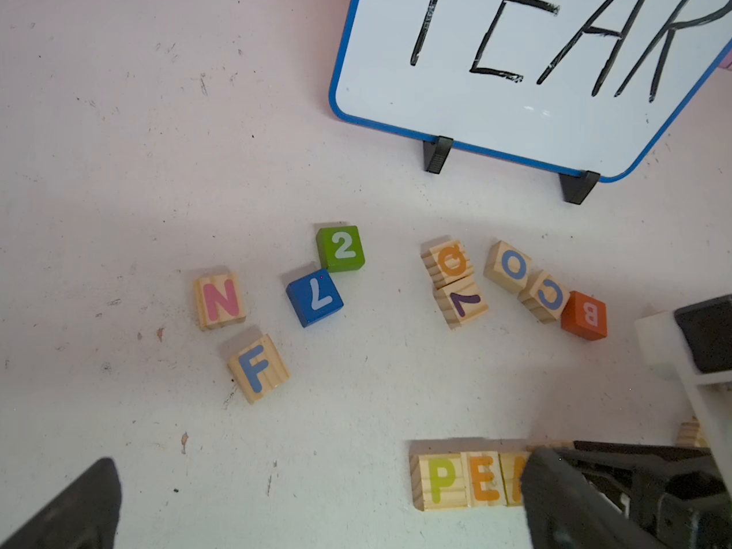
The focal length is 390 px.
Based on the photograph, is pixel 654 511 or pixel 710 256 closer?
pixel 654 511

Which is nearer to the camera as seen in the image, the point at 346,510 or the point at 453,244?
the point at 346,510

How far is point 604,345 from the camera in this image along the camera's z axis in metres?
0.362

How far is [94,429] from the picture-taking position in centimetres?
20.1

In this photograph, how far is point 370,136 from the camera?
34.7 centimetres

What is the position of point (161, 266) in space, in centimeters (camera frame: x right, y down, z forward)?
(-13.8, -0.5, 24.3)

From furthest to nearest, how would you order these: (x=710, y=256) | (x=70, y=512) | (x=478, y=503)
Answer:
(x=710, y=256) > (x=478, y=503) > (x=70, y=512)

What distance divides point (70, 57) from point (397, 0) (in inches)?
9.95

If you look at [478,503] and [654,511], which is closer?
[654,511]

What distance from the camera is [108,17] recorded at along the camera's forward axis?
28.9cm

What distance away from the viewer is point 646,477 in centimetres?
23.1

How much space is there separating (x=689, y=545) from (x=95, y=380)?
305 millimetres

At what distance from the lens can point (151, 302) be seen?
0.765 ft

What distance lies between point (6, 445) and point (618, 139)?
0.498 meters

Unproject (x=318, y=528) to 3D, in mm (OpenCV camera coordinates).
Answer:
(-30, 140, 232)

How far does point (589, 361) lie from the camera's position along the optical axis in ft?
1.149

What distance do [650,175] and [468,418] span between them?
0.354 m

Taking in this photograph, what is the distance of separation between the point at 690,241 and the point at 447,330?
312 millimetres

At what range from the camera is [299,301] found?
0.850 ft

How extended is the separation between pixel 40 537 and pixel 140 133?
27.3 centimetres

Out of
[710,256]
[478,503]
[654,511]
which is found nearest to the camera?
[654,511]

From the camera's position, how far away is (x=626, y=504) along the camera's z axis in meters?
0.246

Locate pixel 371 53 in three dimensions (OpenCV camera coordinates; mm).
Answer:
(2, -157, 294)
